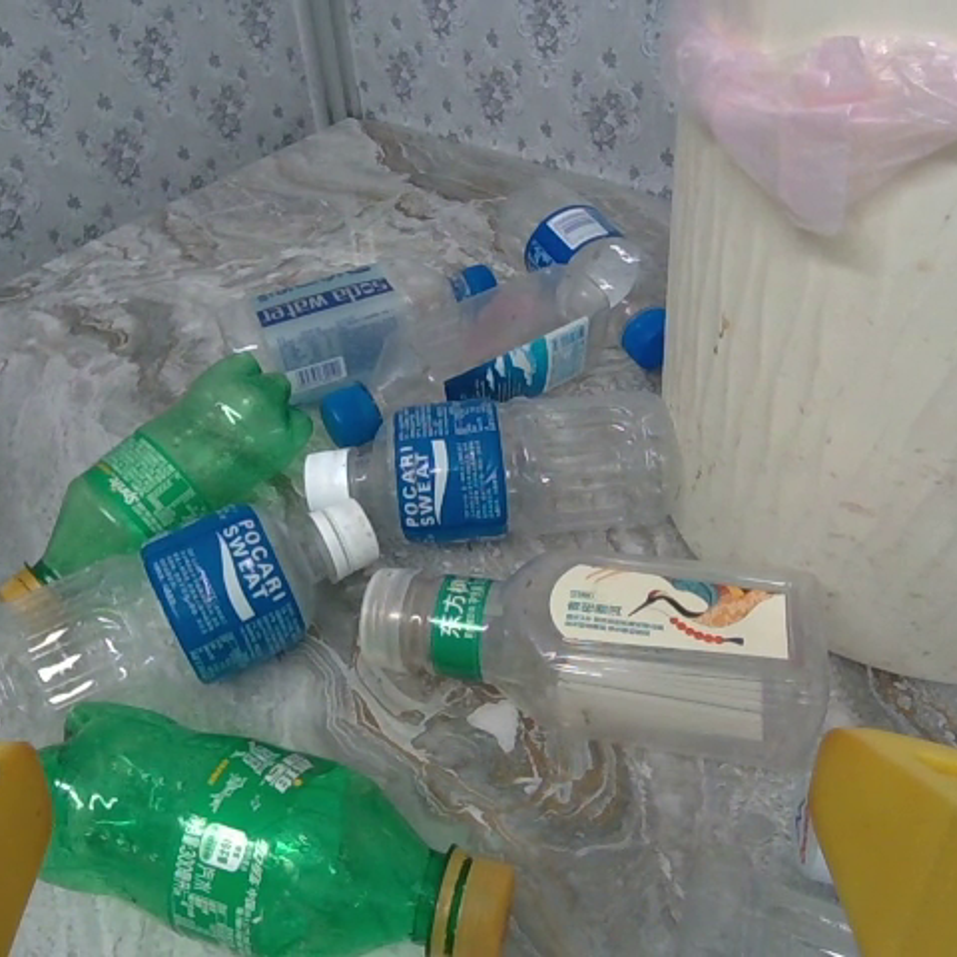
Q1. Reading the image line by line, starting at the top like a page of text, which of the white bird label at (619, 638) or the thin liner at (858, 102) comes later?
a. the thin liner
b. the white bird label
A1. b

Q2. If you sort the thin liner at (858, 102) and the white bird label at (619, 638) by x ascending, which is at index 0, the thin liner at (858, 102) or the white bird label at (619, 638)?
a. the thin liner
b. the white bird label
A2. b

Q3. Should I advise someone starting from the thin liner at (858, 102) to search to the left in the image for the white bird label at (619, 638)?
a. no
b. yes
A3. b

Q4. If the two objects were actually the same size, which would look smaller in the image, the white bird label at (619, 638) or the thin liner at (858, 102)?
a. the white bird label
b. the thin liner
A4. a

